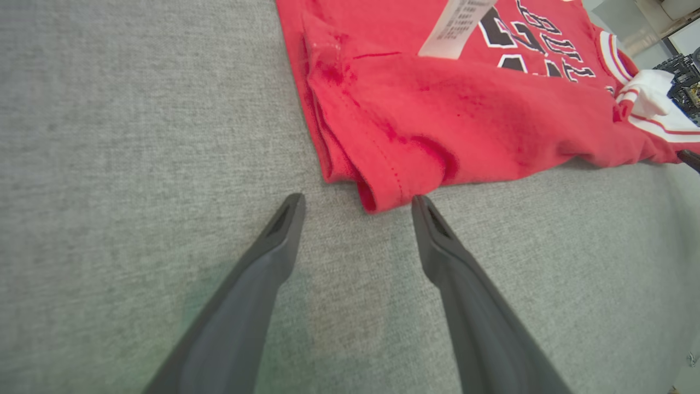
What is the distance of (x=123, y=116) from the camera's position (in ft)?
0.28

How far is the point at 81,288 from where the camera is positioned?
0.228 feet

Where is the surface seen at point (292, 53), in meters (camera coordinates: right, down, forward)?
(-0.026, -0.060, 0.118)

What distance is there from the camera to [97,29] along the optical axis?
9.2 cm

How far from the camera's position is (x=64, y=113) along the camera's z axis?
0.08 meters

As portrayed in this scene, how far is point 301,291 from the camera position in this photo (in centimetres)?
9.1

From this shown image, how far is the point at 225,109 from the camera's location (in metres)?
0.10

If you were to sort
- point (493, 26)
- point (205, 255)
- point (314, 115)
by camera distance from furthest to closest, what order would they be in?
point (493, 26)
point (314, 115)
point (205, 255)

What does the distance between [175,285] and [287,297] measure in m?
0.03

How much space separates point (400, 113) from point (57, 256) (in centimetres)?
12.6

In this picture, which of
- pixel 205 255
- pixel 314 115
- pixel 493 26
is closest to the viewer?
pixel 205 255

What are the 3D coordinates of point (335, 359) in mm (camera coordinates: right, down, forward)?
(-5, 59, 90)

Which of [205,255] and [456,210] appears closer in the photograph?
[205,255]

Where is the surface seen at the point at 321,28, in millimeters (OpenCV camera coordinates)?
(-13, -72, 119)

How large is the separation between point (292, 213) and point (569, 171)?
19.3 cm

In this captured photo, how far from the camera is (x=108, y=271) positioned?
73 millimetres

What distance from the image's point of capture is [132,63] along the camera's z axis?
0.09 m

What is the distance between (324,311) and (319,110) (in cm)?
7.8

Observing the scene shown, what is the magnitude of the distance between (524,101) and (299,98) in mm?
113

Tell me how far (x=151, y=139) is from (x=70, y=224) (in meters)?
0.03

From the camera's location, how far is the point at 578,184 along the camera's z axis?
0.18 m

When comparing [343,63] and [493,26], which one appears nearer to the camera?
[343,63]

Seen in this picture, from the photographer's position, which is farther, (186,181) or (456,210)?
(456,210)
